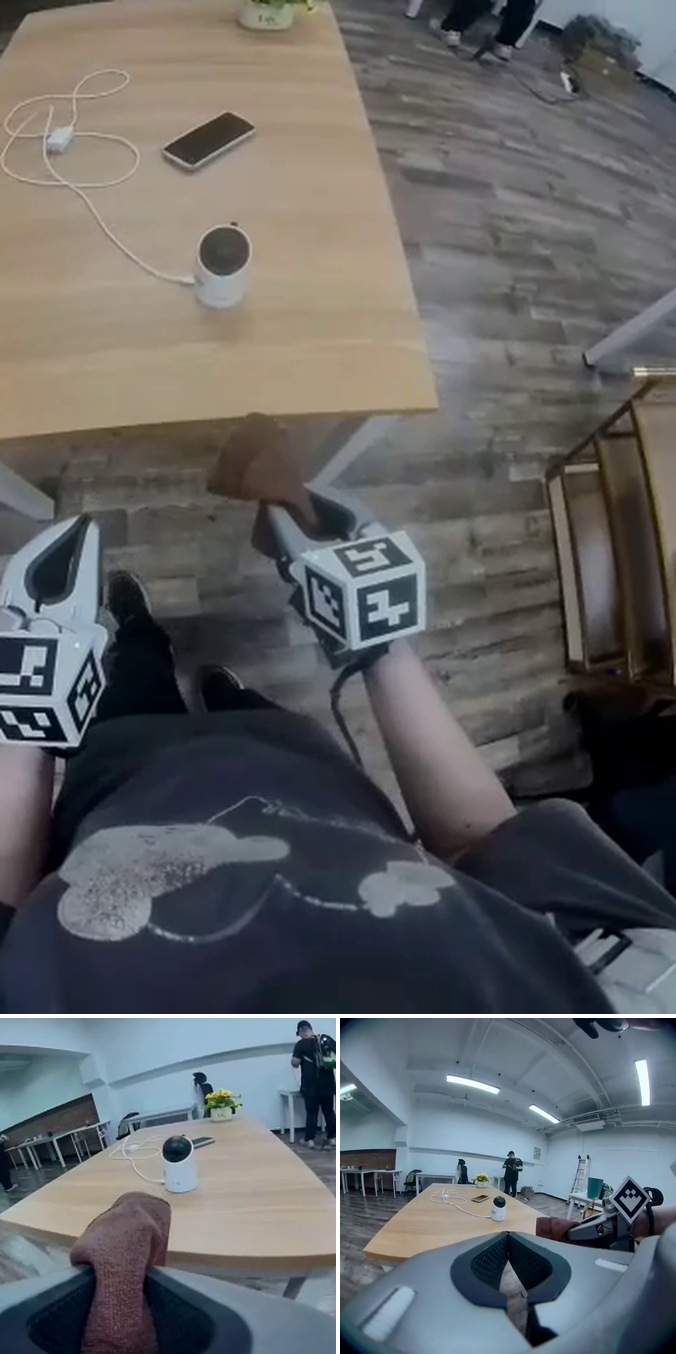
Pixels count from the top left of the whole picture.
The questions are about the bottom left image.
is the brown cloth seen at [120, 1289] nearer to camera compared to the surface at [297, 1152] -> Yes
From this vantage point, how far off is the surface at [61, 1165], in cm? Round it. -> Approximately 384 cm
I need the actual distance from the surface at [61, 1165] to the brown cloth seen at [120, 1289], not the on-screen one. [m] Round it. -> Approximately 4.49 m
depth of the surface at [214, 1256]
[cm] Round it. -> Approximately 24 cm
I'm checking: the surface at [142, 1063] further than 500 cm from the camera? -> No
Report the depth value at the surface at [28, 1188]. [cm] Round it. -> Approximately 290 cm
